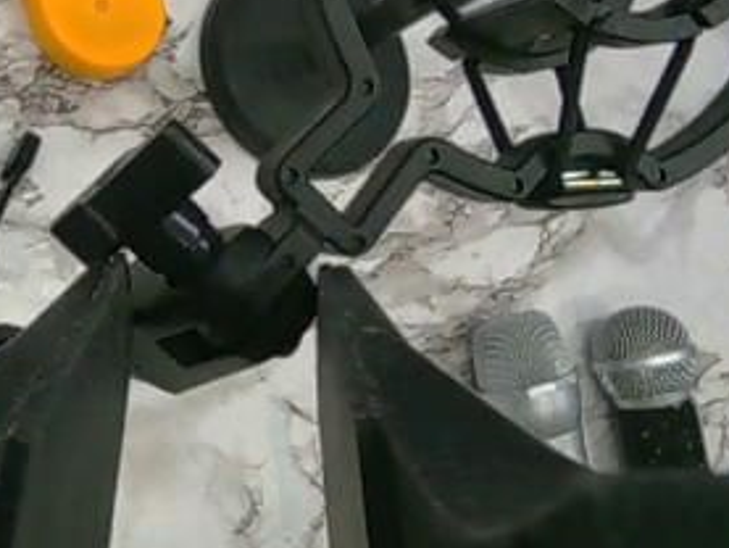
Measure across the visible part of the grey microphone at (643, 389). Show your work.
Physical size ≈ 4.3 cm
Edge pixels: (606, 392), (695, 385)
Apparent size = √((695 - 606)² + (392 - 385)²) = 89 px
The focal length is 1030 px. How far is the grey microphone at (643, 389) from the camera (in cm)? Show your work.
Depth = focal length · physical size / apparent size = 1030 · 4.3 / 89 = 49.8 cm
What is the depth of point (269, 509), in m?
0.435
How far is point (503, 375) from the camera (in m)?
0.471
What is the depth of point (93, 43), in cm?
42.6
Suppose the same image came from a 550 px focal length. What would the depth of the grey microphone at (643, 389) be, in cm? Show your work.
Depth = focal length · physical size / apparent size = 550 · 4.3 / 89 = 26.6 cm
